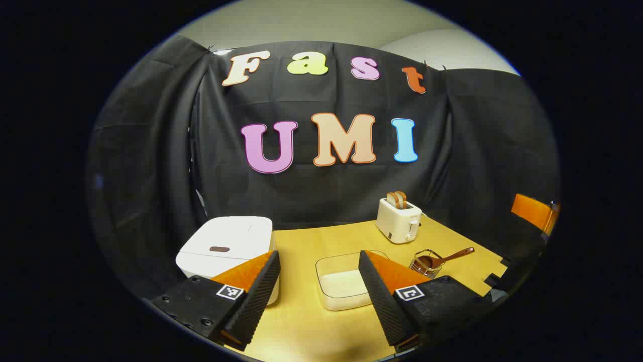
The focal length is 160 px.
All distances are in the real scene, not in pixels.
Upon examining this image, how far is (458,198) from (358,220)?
2.117ft

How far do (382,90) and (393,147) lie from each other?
0.366 meters

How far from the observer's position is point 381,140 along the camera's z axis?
0.771m

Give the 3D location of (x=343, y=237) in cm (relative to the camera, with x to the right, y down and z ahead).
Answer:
(9.4, 25.9, 65.3)

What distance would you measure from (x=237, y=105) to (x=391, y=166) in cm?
89.6

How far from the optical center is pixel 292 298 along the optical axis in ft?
1.026

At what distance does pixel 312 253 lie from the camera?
545 mm

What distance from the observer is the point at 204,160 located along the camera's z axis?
634 mm

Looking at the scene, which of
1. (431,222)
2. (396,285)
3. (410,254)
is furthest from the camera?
(431,222)

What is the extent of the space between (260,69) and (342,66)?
449 millimetres

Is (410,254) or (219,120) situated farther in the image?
(219,120)

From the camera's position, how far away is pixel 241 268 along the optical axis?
0.328ft

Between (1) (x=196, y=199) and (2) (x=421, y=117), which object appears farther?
(2) (x=421, y=117)

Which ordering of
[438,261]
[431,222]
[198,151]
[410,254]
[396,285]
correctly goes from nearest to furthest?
[396,285]
[438,261]
[410,254]
[198,151]
[431,222]

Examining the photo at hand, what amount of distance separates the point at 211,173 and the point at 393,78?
114.6 centimetres

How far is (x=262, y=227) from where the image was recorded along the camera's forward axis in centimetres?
39.7

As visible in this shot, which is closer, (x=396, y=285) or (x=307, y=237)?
(x=396, y=285)

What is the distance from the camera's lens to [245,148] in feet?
2.351

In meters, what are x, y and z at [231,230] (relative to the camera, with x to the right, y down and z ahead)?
(-0.237, 0.137, 0.362)

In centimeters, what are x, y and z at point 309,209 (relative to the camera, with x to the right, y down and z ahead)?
(-6.4, 14.8, 83.0)

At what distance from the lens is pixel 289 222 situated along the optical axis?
83.3cm

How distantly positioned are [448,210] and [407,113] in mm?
702

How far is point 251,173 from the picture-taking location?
29.60 inches
